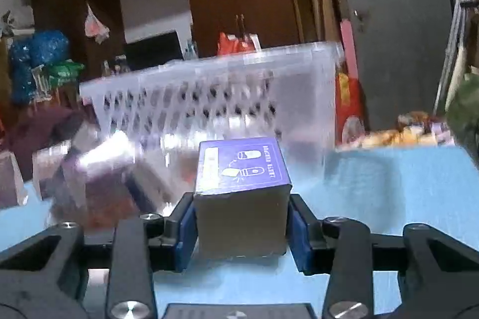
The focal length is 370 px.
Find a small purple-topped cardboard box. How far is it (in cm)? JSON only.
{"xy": [242, 193], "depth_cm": 11.5}
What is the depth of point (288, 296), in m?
0.191
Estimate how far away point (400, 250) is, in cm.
8.3
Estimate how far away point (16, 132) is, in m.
1.232
